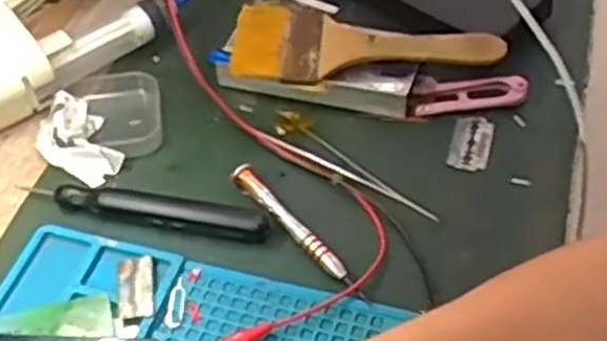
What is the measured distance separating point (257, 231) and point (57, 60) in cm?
18.6

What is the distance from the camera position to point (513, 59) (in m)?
0.505

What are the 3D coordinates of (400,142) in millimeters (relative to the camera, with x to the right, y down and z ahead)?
(58, -16, 492)

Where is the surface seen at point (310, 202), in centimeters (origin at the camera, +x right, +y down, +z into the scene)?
(0.4, 1.8, 46.6)

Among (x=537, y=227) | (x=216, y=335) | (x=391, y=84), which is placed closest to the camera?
(x=216, y=335)

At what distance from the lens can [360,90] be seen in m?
0.506

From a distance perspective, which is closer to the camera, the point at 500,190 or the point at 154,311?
the point at 154,311

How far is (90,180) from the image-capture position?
1.619 feet

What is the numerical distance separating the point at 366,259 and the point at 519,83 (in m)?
0.162

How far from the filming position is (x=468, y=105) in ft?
1.666

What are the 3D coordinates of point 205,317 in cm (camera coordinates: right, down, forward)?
(-5.1, 7.6, 41.8)

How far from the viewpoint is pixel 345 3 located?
1.957ft

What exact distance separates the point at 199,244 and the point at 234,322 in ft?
0.182

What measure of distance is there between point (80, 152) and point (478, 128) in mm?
240

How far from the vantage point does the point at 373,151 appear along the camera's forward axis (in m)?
0.483

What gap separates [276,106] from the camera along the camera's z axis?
524mm

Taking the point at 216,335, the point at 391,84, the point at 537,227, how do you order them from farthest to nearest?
the point at 391,84, the point at 537,227, the point at 216,335

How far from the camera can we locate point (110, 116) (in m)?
0.522

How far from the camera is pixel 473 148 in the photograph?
1.604 feet

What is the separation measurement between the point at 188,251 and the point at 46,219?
0.086 metres

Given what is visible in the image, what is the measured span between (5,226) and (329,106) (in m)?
0.207

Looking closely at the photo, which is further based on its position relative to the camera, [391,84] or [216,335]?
[391,84]
